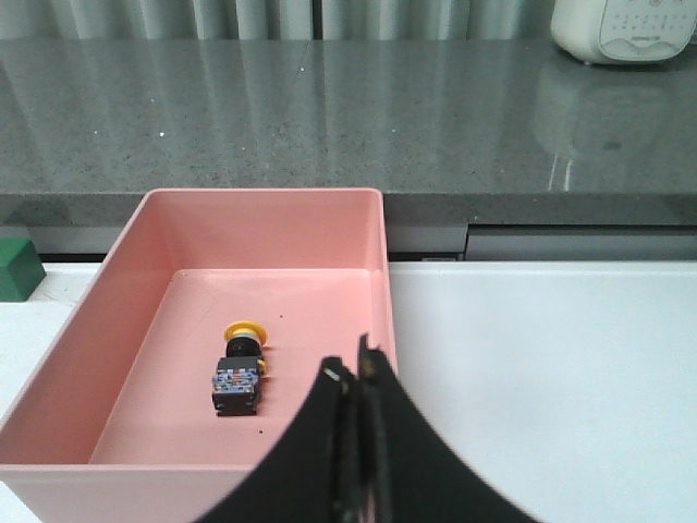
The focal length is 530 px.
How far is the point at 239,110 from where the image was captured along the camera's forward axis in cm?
75.8

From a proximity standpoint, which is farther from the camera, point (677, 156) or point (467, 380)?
point (677, 156)

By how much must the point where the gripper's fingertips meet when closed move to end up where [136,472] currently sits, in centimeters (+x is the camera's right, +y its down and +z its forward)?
(-11.7, 9.0, 18.0)

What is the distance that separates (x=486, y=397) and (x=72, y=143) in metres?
0.56

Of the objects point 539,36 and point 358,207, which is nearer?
point 358,207

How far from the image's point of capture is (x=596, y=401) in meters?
0.46

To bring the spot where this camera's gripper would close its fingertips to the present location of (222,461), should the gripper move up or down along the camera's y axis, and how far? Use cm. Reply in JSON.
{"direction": "down", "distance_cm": 12.9}

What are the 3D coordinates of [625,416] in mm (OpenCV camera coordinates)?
(230, 138, 444)

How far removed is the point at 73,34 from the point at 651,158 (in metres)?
1.09

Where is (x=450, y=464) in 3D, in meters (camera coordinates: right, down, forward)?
(0.014, 0.029, 0.073)

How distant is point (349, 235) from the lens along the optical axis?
0.57 meters

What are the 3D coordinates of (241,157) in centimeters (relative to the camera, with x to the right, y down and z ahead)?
(-12.3, -10.8, 63.6)

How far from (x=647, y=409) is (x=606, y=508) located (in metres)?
0.11

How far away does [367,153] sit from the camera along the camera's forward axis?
2.106ft

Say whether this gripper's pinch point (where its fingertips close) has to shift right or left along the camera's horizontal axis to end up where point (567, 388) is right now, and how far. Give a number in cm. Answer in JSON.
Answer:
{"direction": "right", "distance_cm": 19.0}

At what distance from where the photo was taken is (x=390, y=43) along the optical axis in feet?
3.45

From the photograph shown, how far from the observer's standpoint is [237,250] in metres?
0.58

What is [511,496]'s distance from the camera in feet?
1.28

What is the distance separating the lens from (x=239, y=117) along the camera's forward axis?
739mm

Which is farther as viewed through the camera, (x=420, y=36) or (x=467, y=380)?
(x=420, y=36)

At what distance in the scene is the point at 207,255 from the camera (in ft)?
1.93

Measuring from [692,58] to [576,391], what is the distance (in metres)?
0.78

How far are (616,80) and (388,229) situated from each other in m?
0.52

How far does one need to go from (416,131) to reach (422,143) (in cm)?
3.9

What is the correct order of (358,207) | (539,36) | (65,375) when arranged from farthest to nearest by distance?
1. (539,36)
2. (358,207)
3. (65,375)

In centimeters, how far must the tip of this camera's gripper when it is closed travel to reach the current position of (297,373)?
37.6

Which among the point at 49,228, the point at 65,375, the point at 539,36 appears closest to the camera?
the point at 65,375
